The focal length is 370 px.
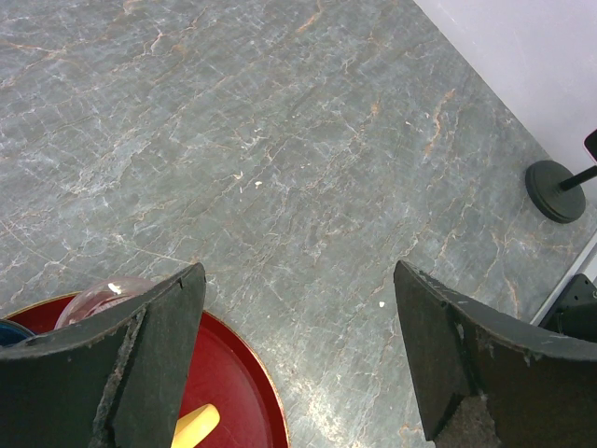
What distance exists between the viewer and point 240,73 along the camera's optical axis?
0.490m

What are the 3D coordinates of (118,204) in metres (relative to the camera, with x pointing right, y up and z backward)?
(-0.191, 0.021, -0.375)

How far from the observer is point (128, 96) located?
424 millimetres

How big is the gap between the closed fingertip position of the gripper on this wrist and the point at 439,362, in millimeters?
65

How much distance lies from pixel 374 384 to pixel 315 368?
2.71 inches

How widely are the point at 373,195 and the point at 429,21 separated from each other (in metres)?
0.426

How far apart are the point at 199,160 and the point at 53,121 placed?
15.4 centimetres

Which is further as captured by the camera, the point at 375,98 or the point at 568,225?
the point at 568,225

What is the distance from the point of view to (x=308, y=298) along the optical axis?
0.403 metres

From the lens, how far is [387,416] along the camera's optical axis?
382 mm

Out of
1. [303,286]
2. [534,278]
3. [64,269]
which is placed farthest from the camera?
[534,278]

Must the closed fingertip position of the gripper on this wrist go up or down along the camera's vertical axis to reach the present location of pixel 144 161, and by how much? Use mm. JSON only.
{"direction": "up", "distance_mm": 88}

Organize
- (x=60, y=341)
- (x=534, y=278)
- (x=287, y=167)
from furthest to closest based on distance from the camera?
(x=534, y=278) > (x=287, y=167) > (x=60, y=341)

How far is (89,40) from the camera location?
1.426 ft

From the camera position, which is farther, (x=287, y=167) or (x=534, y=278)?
(x=534, y=278)

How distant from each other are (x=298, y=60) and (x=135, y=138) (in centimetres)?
26.5

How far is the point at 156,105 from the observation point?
1.415ft

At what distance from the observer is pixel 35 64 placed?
402 mm

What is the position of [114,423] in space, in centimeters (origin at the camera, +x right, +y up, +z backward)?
(-4.1, -4.2, -7.8)

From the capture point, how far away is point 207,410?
0.252m

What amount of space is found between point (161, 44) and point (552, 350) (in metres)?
0.528

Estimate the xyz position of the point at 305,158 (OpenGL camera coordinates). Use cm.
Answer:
(0.2, 8.6, -47.2)

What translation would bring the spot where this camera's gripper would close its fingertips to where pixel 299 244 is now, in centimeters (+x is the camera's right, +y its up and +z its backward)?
(-0.3, -0.3, -27.5)

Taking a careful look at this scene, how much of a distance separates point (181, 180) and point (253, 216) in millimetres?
89

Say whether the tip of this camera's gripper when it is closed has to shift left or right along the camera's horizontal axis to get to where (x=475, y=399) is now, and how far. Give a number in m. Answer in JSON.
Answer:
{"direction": "right", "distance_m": 0.040}

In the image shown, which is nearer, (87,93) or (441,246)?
(87,93)

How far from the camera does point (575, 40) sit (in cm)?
57.9
